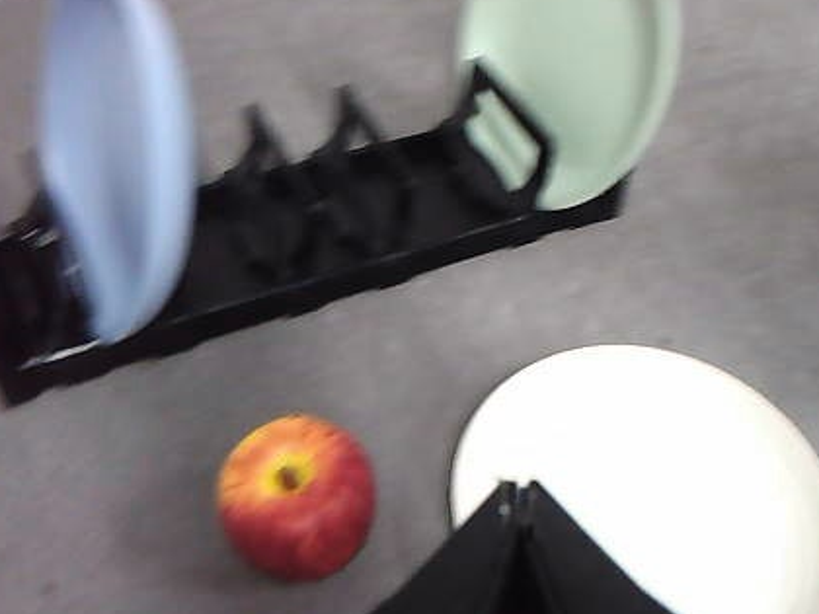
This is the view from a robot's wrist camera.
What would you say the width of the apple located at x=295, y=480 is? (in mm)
69 mm
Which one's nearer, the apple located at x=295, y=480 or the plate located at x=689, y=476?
the apple
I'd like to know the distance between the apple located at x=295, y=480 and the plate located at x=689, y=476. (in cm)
21.8 cm
